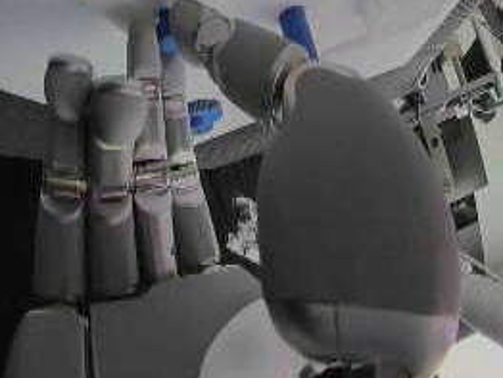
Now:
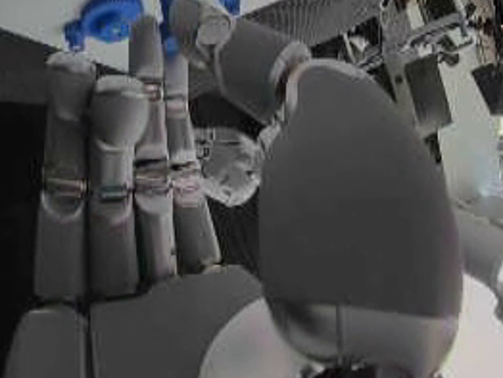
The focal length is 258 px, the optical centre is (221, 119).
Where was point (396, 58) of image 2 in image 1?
[432, 119]
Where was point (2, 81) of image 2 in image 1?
[34, 155]
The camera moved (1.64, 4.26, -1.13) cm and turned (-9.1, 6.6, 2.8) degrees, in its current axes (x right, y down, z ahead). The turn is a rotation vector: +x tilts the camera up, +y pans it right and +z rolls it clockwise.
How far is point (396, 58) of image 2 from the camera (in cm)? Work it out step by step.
In image 1: (432, 119)
Lens distortion: too large to triangulate
Depth ≈ 111.3 cm
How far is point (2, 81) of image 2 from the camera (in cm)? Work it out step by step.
In image 1: (34, 155)
Lens distortion: too large to triangulate
Depth ≈ 23.9 cm
